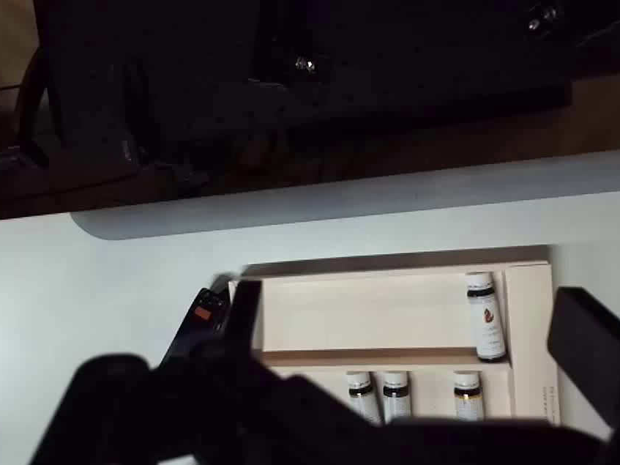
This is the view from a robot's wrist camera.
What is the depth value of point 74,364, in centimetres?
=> 59.5 cm
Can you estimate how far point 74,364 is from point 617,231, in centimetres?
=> 56.1 cm
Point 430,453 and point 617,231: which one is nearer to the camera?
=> point 430,453
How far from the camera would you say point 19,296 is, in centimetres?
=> 60.2 cm
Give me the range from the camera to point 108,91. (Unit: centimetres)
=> 54.0 cm
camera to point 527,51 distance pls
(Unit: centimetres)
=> 45.0 cm
